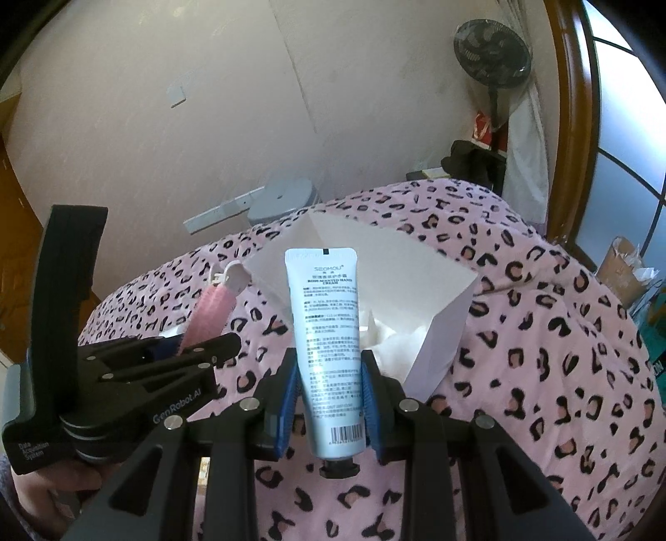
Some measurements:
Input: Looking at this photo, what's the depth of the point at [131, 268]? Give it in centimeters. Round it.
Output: 135 centimeters
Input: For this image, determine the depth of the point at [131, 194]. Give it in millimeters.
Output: 1038 millimeters
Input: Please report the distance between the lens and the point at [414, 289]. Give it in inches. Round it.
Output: 9 inches
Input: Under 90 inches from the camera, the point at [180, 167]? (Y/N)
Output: Y
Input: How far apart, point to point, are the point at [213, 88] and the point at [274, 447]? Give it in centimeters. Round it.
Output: 127 centimeters
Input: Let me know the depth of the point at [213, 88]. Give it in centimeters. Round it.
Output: 79 centimeters
